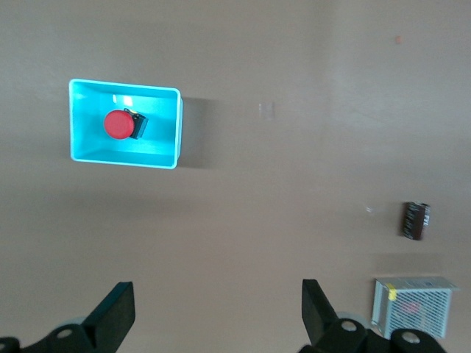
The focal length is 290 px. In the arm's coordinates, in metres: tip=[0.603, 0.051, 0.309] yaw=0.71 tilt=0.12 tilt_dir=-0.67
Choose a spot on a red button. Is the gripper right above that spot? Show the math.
Red button: at (118, 121)
Where the gripper would land: (227, 178)
Gap right in the picture: about -0.138 m
Gap up in the picture: about 0.095 m
Picture right, in the arm's axes = (cos(yaw), sin(yaw)) = (cos(0.71), sin(0.71)) = (0.758, 0.652)
Picture up, in the arm's axes = (-sin(yaw), cos(yaw)) = (-0.652, 0.758)
Move = gap right * picture right + gap up * picture up = -0.138 * (0.758, 0.652) + 0.095 * (-0.652, 0.758) = (-0.167, -0.018) m
Goal = tip + move = (0.603, 0.051) + (-0.167, -0.018) = (0.436, 0.033) m
Distance to move = sqrt((-0.167)^2 + (-0.018)^2) = 0.168 m
Lined up (within 0.02 m)? 0.168 >= 0.02, so no
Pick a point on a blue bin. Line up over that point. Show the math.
Blue bin: at (93, 98)
Where the gripper would land: (227, 178)
Gap right in the picture: about -0.195 m
Gap up in the picture: about 0.131 m
Picture right, in the arm's axes = (cos(yaw), sin(yaw)) = (cos(0.71), sin(0.71)) = (0.758, 0.652)
Picture up, in the arm's axes = (-sin(yaw), cos(yaw)) = (-0.652, 0.758)
Move = gap right * picture right + gap up * picture up = -0.195 * (0.758, 0.652) + 0.131 * (-0.652, 0.758) = (-0.233, -0.028) m
Goal = tip + move = (0.603, 0.051) + (-0.233, -0.028) = (0.370, 0.023) m
Distance to move = sqrt((-0.233)^2 + (-0.028)^2) = 0.235 m
Lined up already (within 0.02 m)? 0.235 >= 0.02, so no
